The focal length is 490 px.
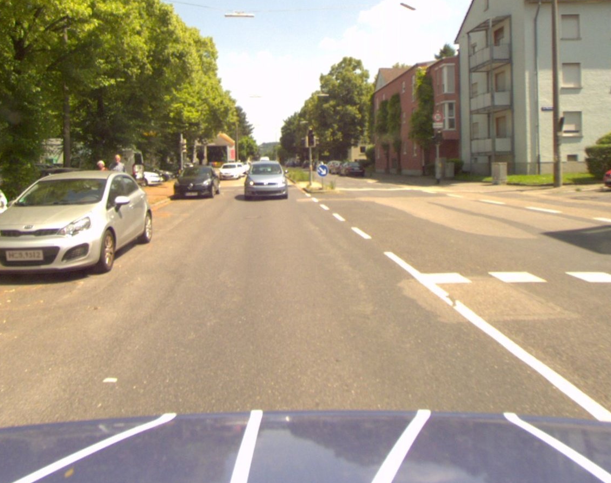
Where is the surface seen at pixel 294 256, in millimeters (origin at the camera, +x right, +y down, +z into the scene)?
(-223, 222, 8587)

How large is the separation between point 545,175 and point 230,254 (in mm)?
22777

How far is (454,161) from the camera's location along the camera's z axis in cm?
3355

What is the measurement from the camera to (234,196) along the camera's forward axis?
914 inches

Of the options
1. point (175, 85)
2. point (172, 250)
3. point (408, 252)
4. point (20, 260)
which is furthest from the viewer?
point (175, 85)

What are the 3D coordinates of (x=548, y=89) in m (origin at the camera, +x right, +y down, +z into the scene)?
(13.57, -8.66, 28.37)

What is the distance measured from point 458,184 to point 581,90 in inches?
358

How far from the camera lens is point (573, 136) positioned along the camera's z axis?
28993 mm

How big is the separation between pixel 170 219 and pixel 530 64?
924 inches

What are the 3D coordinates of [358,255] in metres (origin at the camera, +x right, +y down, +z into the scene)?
(0.84, 0.20, 8.63)

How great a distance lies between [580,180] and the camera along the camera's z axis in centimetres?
2357

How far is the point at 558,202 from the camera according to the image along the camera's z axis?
1795 centimetres

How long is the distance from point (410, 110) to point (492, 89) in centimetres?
1364

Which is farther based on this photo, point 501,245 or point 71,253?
point 501,245

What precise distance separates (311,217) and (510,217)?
524 centimetres

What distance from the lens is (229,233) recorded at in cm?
1163

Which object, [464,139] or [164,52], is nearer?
[164,52]

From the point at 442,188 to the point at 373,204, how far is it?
1022 cm

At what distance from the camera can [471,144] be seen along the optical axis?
108ft

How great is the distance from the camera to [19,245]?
20.0 feet

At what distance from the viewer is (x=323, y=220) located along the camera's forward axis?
43.5ft

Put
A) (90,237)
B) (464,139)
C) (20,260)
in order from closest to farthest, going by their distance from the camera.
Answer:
(20,260) → (90,237) → (464,139)
